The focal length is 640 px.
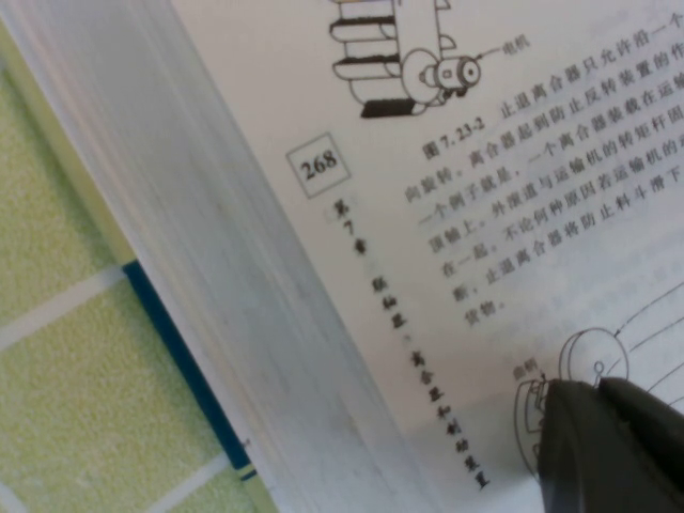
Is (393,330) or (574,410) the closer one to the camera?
(574,410)

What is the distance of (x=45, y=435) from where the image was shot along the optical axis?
124 millimetres

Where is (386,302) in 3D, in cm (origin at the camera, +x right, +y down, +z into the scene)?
(0.9, 0.7, 12.5)

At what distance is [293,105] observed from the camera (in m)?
0.121

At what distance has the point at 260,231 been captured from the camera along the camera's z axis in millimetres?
122

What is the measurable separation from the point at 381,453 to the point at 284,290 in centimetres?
3.8

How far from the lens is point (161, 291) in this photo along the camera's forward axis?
12.6 cm

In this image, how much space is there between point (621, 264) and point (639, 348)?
0.059 feet

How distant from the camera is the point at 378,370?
0.125 m

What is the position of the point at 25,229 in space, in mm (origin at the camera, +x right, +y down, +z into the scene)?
(-59, -7, 122)

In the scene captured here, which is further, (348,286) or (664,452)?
(348,286)

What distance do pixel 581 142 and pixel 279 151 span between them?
60mm

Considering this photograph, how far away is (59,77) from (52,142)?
1.2cm

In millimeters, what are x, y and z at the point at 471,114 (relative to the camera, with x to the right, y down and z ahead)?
(26, -29, 126)

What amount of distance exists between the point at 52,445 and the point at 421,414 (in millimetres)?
71

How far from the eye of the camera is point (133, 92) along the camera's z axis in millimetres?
120

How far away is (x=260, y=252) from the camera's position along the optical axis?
12.2cm

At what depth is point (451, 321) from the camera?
0.127 meters

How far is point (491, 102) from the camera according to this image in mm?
126

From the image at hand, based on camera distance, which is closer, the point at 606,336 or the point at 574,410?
the point at 574,410

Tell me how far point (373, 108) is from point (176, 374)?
6.5cm
